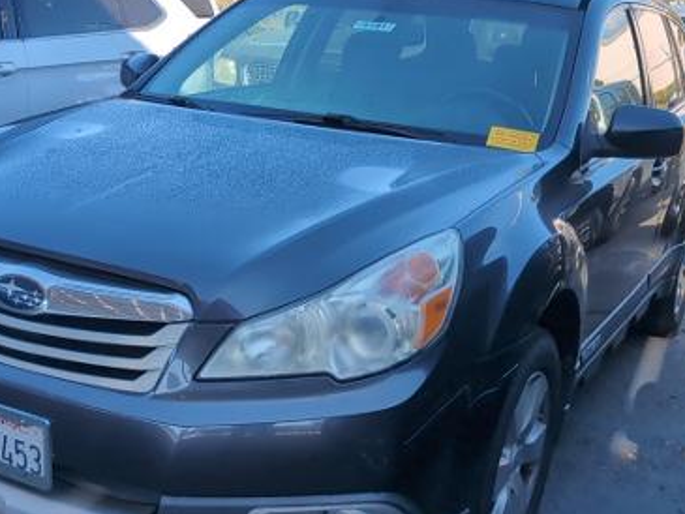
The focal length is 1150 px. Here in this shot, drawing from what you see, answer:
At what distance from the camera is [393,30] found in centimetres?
413

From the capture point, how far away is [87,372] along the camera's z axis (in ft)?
8.67

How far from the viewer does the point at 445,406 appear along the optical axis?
107 inches

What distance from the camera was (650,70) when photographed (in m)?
4.84

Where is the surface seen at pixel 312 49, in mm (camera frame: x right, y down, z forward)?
(-111, -758, 4217)

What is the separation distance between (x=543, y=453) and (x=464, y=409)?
81 cm

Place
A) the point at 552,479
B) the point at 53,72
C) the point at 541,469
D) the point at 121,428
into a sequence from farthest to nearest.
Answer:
the point at 53,72, the point at 552,479, the point at 541,469, the point at 121,428

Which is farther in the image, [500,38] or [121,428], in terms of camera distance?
[500,38]

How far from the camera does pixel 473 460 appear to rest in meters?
2.87

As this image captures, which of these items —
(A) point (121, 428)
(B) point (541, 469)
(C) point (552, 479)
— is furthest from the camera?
(C) point (552, 479)

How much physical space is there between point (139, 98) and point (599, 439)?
2252 millimetres

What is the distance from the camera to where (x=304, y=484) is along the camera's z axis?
2.57 meters

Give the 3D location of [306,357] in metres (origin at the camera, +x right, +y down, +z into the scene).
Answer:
(-0.08, 0.23, 2.61)

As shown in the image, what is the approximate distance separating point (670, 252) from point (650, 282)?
401 mm

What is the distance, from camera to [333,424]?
2542mm

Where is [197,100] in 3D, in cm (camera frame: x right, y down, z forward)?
(-52, -56, 409)

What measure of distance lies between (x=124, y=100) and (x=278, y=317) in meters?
1.81

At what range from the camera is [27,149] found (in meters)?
3.38

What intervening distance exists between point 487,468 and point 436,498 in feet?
0.75

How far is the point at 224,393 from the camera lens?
256cm

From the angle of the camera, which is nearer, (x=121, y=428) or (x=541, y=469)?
(x=121, y=428)

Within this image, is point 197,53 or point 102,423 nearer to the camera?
point 102,423

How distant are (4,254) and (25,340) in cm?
24
